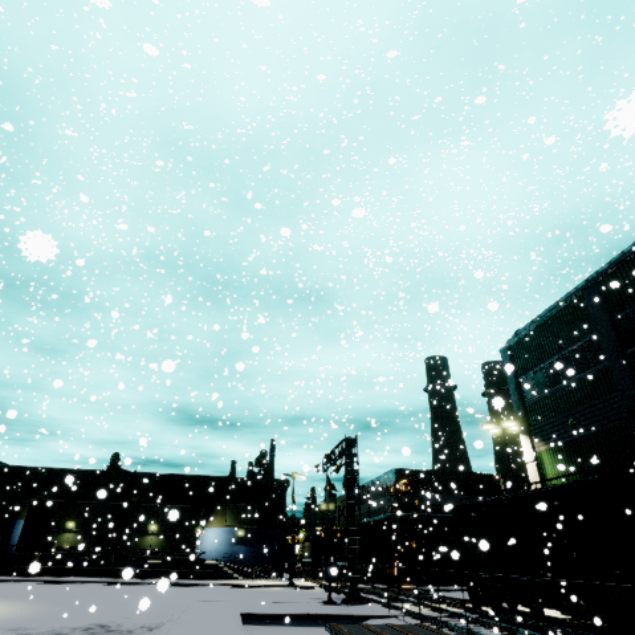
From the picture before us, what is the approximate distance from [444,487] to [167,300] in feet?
159

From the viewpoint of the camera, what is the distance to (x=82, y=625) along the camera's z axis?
1680 centimetres

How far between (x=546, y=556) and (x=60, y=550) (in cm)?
4384

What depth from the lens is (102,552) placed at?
4181 cm

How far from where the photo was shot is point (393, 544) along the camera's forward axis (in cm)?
4755

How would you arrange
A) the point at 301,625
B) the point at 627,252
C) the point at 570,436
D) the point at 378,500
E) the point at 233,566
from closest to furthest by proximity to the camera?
the point at 301,625, the point at 627,252, the point at 570,436, the point at 233,566, the point at 378,500

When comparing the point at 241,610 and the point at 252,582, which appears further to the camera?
the point at 252,582

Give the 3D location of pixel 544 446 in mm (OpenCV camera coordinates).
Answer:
(13116, 7456, 25477)

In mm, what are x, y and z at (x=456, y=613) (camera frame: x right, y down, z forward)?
(6495, 13895, 20748)

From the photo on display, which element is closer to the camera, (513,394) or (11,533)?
(513,394)

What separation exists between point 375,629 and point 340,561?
47766 millimetres

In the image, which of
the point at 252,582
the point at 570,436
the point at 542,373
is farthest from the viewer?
the point at 252,582

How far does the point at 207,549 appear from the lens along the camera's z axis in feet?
167

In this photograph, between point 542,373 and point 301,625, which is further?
point 542,373

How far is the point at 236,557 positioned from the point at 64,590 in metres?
24.6

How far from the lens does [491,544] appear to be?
21.1m

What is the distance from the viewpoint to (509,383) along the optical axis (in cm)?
2879

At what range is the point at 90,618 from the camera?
18.4m

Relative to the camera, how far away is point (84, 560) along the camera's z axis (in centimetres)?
4001

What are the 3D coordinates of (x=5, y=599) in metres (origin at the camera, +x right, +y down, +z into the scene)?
(-17.49, 15.80, 23.69)

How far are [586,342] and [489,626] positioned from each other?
14.3 m

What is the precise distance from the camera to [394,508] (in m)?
44.4

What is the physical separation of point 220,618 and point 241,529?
124 feet
